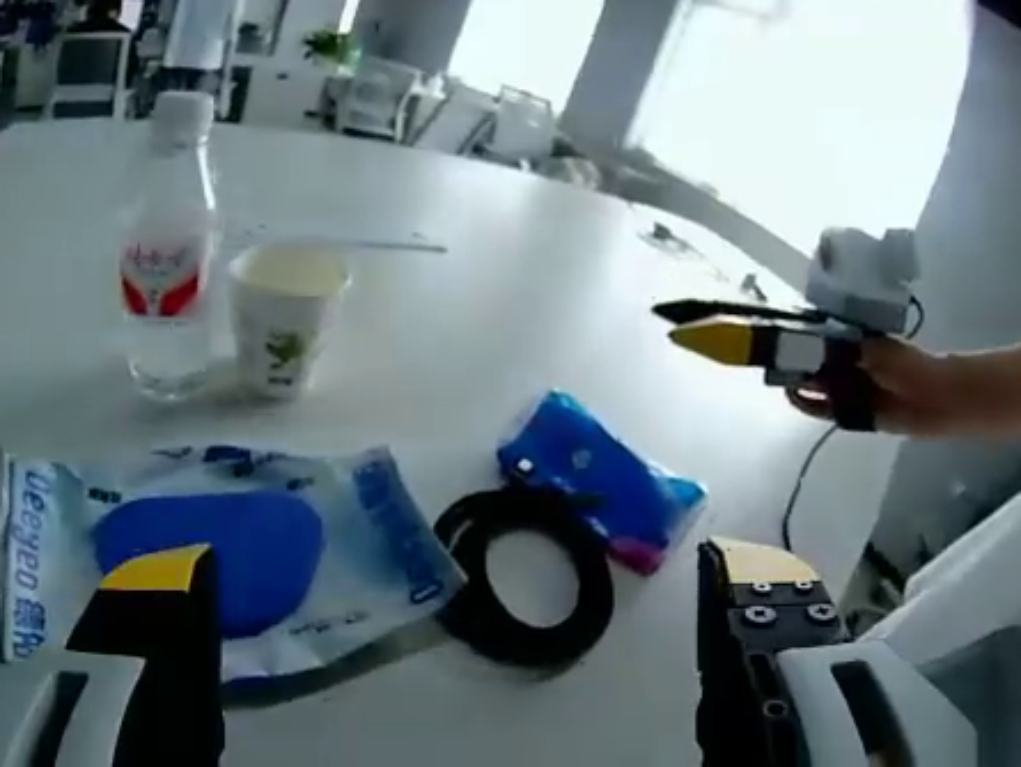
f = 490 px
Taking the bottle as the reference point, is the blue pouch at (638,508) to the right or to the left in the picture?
right
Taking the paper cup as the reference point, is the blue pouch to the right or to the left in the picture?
right
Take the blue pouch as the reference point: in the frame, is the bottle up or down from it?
up
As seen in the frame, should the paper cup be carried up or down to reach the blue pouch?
down
